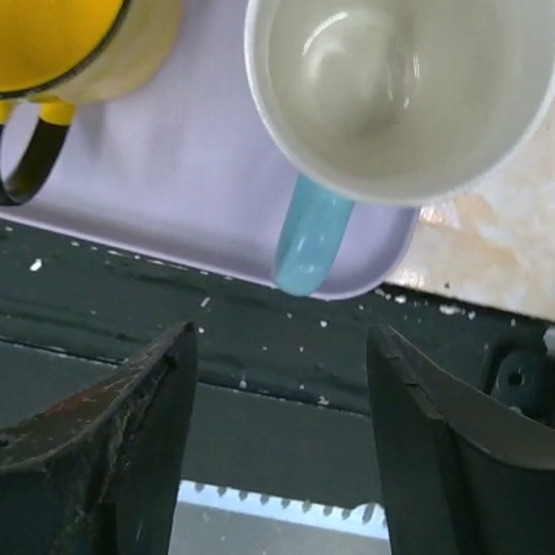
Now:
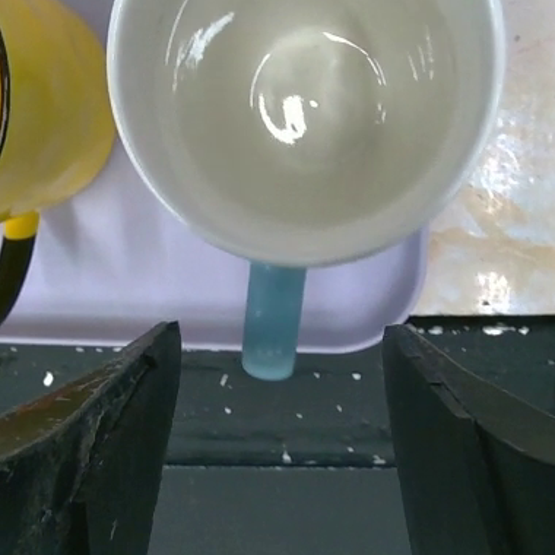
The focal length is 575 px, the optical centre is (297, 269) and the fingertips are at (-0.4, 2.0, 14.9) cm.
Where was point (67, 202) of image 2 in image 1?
[103, 104]
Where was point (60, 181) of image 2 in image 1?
[119, 81]
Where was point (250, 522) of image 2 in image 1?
[195, 434]
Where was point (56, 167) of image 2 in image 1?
[129, 65]
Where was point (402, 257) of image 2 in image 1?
[390, 230]
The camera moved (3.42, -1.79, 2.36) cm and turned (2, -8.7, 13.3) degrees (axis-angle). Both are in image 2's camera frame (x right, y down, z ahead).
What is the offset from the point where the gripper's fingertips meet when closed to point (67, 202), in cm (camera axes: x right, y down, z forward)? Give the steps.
Same point in image 1: (103, 104)
Lens distortion: small
With the camera's turn undone = (103, 104) rotated by (-2, 8.7, -13.3) degrees = (168, 168)
Parallax in x = 168 − 67 = 101 px
Pixels from centre = 168 − 297 = -129 px
Depth = (focal length × move right − pixels from centre × move ahead) ÷ parallax = (575 × 3.42 − (-129) × 2.36) ÷ 101 = (1966.5 − (-304.44)) ÷ 101 = 2270.94 ÷ 101 = 22.5 cm
Right of the camera = (x − centre x) × depth ÷ focal length = (67 − 297) × 22.5 ÷ 575 = -9.0 cm
Down from the camera = (y − centre y) × depth ÷ focal length = (202 − 269) × 22.5 ÷ 575 = -2.6 cm
From the fingertips = (right, down, depth) − fingertips = (-9.0, -2.6, 22.5) − (-0.4, 2.0, 14.9) = (-8.6, -4.6, 7.6) cm
Would the fingertips close on that exact spot? no
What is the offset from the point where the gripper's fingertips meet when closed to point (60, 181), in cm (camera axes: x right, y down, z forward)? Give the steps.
Same point in image 1: (119, 81)
Lens distortion: small
With the camera's turn undone = (119, 81) rotated by (-2, 8.7, -13.3) degrees = (178, 143)
Parallax in x = 178 − 60 = 118 px
Pixels from centre = 178 − 297 = -119 px
Depth = (focal length × move right − pixels from centre × move ahead) ÷ parallax = (575 × 3.42 − (-119) × 2.36) ÷ 118 = (1966.5 − (-280.84)) ÷ 118 = 2247.34 ÷ 118 = 19.0 cm
Right of the camera = (x − centre x) × depth ÷ focal length = (60 − 297) × 19.0 ÷ 575 = -7.8 cm
Down from the camera = (y − centre y) × depth ÷ focal length = (181 − 269) × 19.0 ÷ 575 = -2.9 cm
From the fingertips = (right, down, depth) − fingertips = (-7.8, -2.9, 19.0) − (-0.4, 2.0, 14.9) = (-7.4, -4.9, 4.1) cm
Would the fingertips close on that exact spot? no
